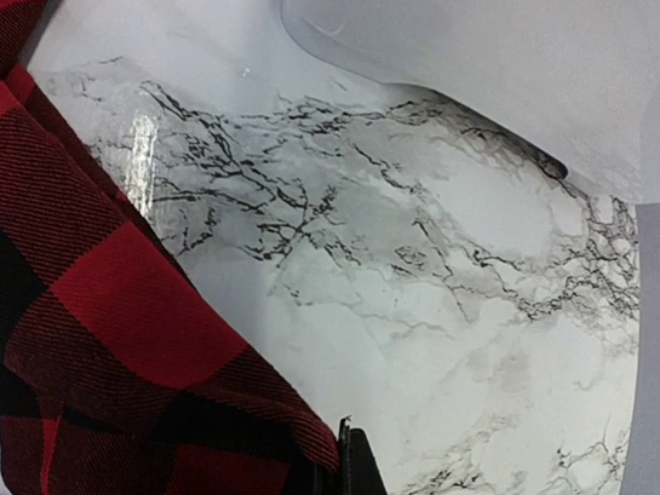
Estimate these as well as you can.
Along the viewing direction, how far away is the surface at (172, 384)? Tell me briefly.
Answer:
I'd say 8.8cm.
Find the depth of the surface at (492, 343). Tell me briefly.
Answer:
Looks like 17.2cm.
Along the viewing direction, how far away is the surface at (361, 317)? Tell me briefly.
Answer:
14.9cm or so.
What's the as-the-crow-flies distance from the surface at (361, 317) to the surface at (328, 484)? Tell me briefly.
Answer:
About 7.7cm apart.
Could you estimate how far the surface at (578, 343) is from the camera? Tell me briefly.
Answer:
Close to 19.8cm.
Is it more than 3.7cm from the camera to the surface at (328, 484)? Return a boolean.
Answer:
True
